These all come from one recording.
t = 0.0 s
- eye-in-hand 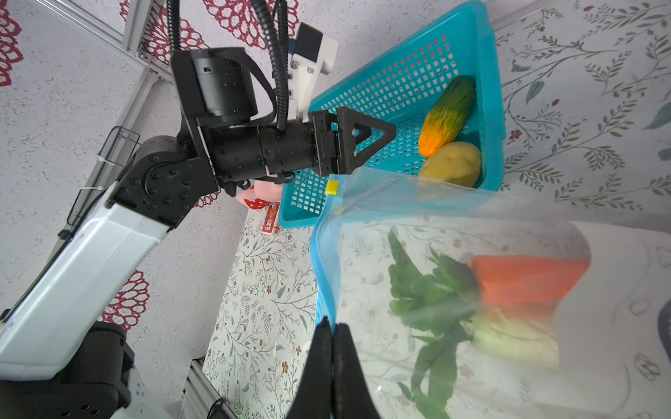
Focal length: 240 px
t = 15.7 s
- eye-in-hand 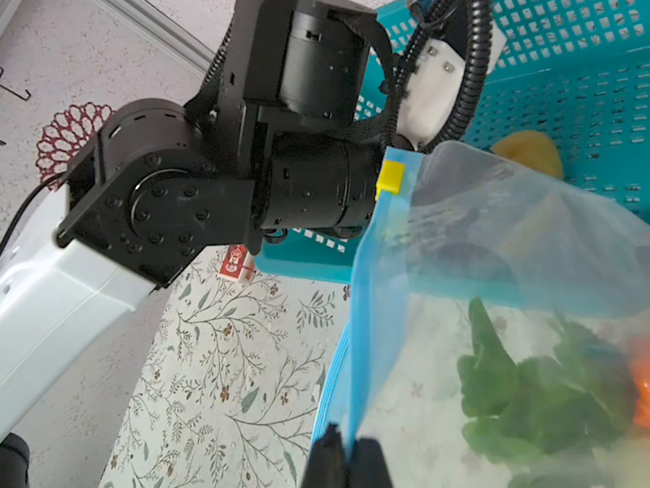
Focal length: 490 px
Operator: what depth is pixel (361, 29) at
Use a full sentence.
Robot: The range from the camera to pixel (361, 29) is 22.3 centimetres.
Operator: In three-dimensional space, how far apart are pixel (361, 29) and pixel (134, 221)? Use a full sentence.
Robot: The distance from pixel (361, 29) to pixel (134, 221) is 13.6 centimetres.
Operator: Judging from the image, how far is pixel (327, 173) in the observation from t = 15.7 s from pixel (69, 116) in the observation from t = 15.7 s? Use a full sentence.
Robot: Pixel (327, 173) in the observation from t = 15.7 s and pixel (69, 116) in the observation from t = 15.7 s are 65.6 centimetres apart.
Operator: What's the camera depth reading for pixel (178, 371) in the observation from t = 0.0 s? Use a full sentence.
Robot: Looking through the camera, pixel (178, 371) in the observation from t = 0.0 s is about 68.8 centimetres away.
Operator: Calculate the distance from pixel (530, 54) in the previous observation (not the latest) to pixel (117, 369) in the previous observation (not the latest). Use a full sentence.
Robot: distance from pixel (530, 54) in the previous observation (not the latest) to pixel (117, 369) in the previous observation (not the latest) is roughly 65.0 centimetres
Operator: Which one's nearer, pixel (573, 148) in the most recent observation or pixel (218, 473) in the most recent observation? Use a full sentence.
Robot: In the comparison between pixel (573, 148) in the most recent observation and pixel (218, 473) in the most recent observation, the closer to the camera is pixel (573, 148) in the most recent observation.
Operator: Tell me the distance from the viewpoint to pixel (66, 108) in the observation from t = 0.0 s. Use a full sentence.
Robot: Judging by eye, pixel (66, 108) in the observation from t = 0.0 s is 55.5 centimetres from the camera.
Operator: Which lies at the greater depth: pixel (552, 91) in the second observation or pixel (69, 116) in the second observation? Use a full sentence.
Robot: Of pixel (552, 91) in the second observation and pixel (69, 116) in the second observation, the more remote from the camera is pixel (69, 116) in the second observation.
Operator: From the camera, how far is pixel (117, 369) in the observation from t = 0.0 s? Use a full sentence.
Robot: Pixel (117, 369) in the observation from t = 0.0 s is at a depth of 27.1 centimetres.
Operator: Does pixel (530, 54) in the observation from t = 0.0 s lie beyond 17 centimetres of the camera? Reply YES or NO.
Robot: YES
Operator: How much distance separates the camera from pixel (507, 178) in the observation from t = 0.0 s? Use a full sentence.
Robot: From where the picture was taken, pixel (507, 178) in the observation from t = 0.0 s is about 29.8 centimetres away.
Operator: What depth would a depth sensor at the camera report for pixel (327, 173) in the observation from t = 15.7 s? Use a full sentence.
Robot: The range from the camera to pixel (327, 173) in the observation from t = 15.7 s is 26.6 centimetres.
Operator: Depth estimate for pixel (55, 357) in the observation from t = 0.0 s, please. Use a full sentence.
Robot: The depth of pixel (55, 357) in the observation from t = 0.0 s is 21.7 centimetres.
